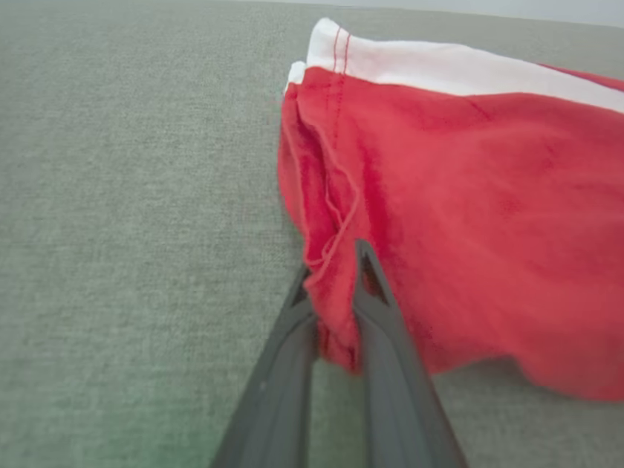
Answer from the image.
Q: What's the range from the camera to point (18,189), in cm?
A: 14.5 cm.
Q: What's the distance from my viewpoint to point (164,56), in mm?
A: 214 mm.
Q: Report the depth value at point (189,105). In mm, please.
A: 182 mm.
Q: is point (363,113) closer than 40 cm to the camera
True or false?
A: True.
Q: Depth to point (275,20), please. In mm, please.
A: 258 mm.
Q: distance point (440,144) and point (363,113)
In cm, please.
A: 3.8 cm.
